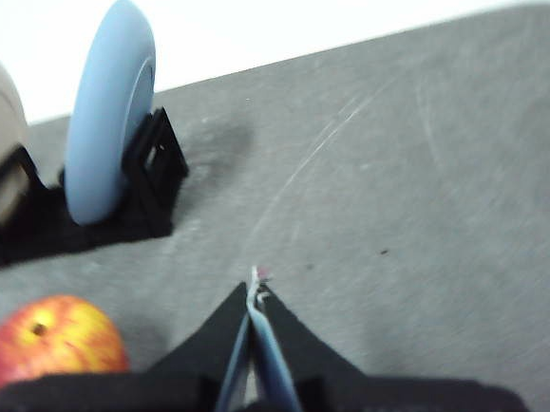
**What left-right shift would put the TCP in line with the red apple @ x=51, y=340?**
4.1 in left

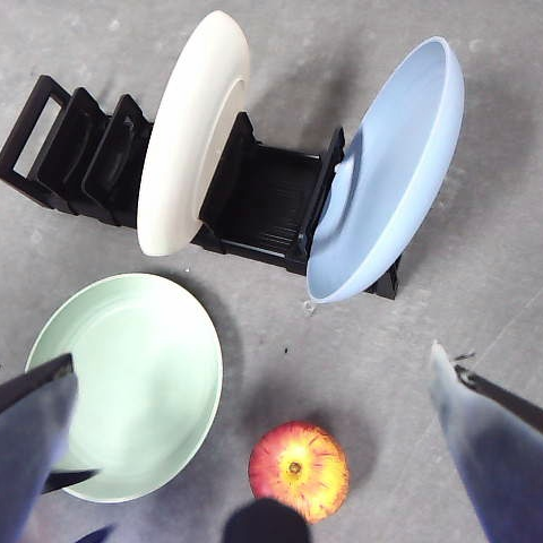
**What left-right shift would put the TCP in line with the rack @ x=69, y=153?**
7.3 in left

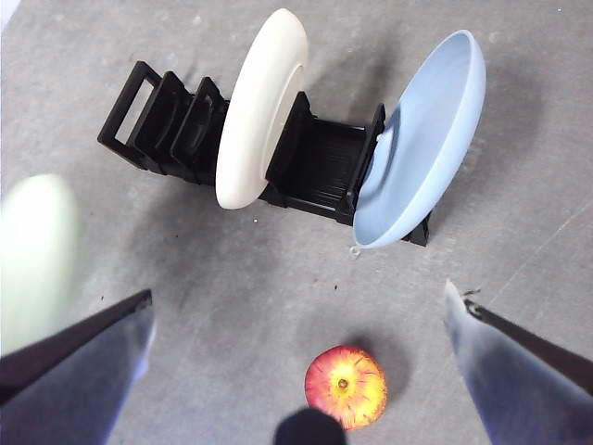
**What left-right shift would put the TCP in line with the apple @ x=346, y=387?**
1.4 in right

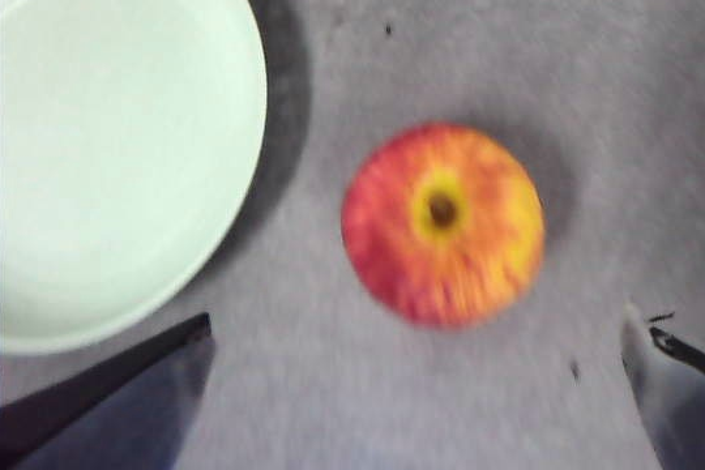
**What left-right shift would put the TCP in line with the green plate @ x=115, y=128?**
5.7 in left

